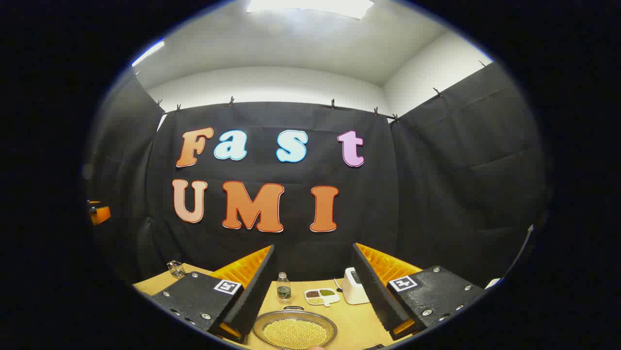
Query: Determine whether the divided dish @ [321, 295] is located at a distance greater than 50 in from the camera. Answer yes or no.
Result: no
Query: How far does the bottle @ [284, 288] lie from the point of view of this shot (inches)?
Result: 17.7 in
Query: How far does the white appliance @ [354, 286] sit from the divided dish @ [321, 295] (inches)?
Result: 8.3 in
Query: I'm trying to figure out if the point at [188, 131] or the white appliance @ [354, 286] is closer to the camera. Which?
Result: the white appliance @ [354, 286]
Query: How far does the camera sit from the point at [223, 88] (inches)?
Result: 48.9 in
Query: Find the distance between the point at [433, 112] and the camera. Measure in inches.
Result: 26.3 in
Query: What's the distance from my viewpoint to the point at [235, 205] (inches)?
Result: 30.4 in
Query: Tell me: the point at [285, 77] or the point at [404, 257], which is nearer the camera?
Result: the point at [404, 257]
